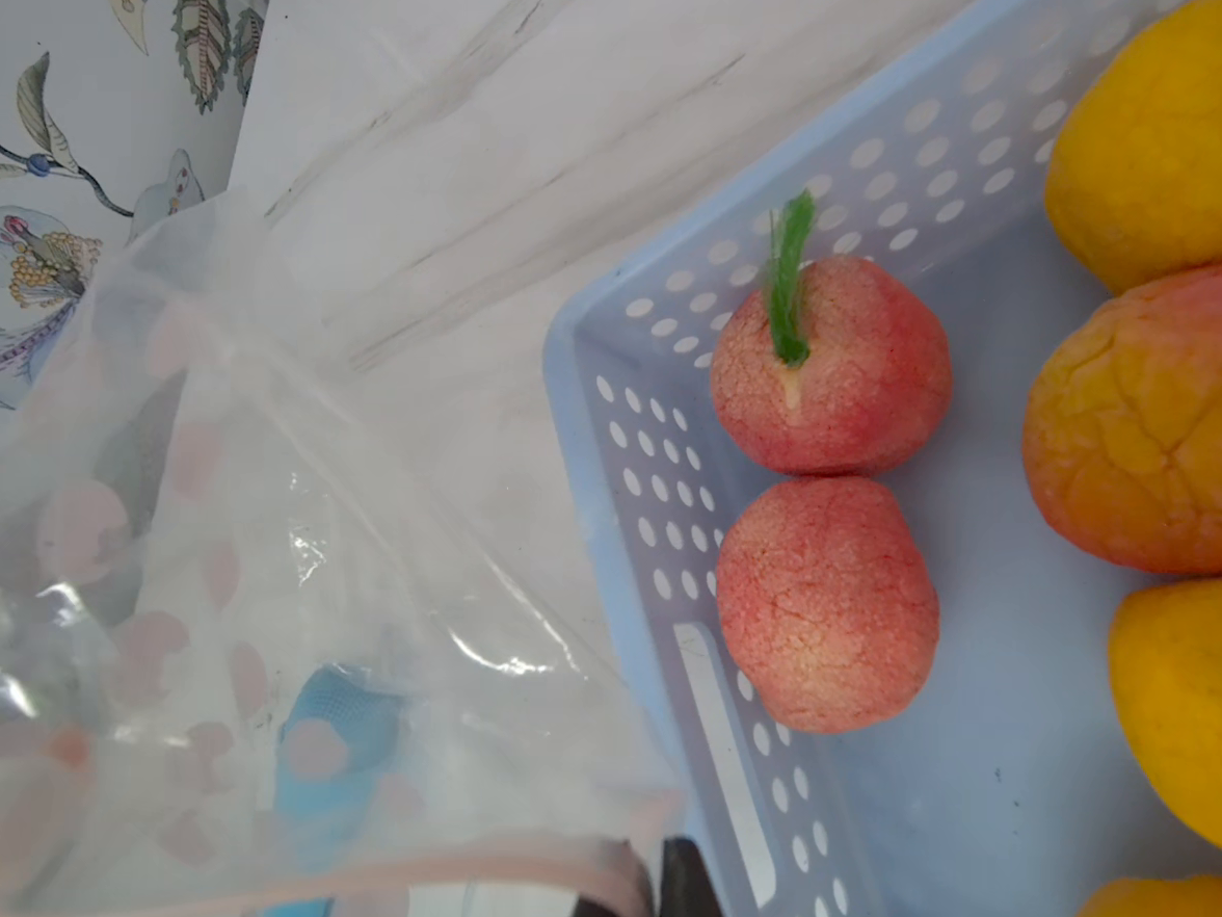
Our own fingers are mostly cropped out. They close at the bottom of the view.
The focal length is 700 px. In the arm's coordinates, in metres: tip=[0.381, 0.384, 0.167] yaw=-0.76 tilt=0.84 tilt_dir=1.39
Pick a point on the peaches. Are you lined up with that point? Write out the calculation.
Peaches: pixel (826, 604)
Where the gripper would land if it went straight down: (885, 756)
Gap right in the image ≈ 0.002 m
Gap up in the image ≈ 0.040 m
Image right, in the arm's axes = (cos(yaw), sin(yaw)) = (cos(-0.76), sin(-0.76)) = (0.725, -0.689)
Image up, in the arm's axes = (-sin(yaw), cos(yaw)) = (0.689, 0.725)
Move = gap right × image right + gap up × image up = 0.002 × (0.725, -0.689) + 0.040 × (0.689, 0.725) = (0.029, 0.028) m
New position = tip + move = (0.381, 0.384) + (0.029, 0.028) = (0.410, 0.412) m
Distance to move = √(0.029² + 0.028²) = 0.040 m
Lined up (within 0.02 m)? 0.040 ≥ 0.02, so no
